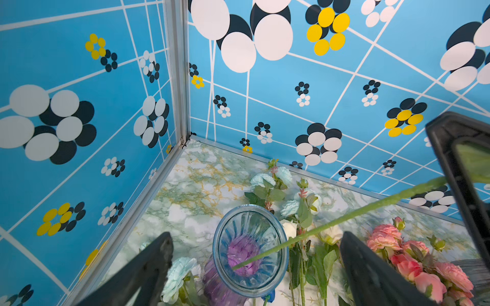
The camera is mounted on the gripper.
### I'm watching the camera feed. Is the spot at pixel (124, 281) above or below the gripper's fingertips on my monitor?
below

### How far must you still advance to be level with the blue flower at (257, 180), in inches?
13.5 in

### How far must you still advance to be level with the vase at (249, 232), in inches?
4.6 in

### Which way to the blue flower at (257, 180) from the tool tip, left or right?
right

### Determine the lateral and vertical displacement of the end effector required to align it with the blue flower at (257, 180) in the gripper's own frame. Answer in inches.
right 0.5 in / down 9.0 in

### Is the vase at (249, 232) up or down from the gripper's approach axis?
down

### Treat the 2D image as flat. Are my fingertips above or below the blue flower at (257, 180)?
below

